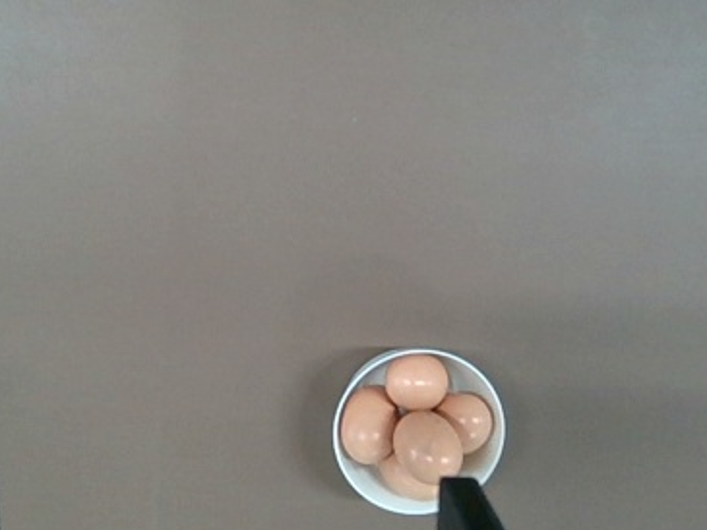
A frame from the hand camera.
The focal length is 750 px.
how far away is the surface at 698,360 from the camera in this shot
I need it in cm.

Close to 59.5 cm.

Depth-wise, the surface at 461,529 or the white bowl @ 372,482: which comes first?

The surface at 461,529, by the look of it.

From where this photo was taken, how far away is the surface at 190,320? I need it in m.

About 0.541 m.

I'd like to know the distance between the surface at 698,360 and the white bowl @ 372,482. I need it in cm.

The distance is about 26.4 cm.

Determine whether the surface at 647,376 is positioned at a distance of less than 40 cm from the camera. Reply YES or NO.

NO

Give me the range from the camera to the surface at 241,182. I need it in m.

Estimated at 0.529 m.

